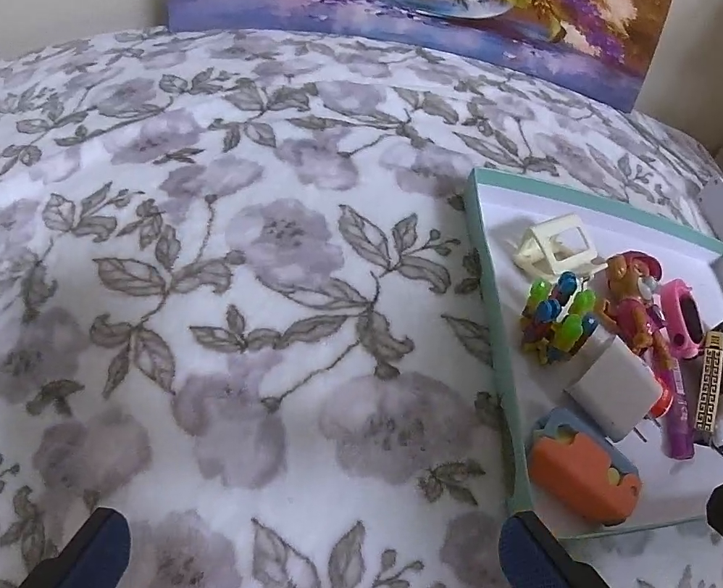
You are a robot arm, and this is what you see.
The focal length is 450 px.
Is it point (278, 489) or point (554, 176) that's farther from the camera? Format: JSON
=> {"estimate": "point (554, 176)"}
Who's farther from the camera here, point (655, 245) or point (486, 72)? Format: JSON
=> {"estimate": "point (486, 72)"}
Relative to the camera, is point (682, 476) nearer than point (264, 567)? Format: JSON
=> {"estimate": false}
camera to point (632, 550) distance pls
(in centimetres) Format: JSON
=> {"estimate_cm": 19}
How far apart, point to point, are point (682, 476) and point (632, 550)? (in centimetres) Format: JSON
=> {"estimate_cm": 7}
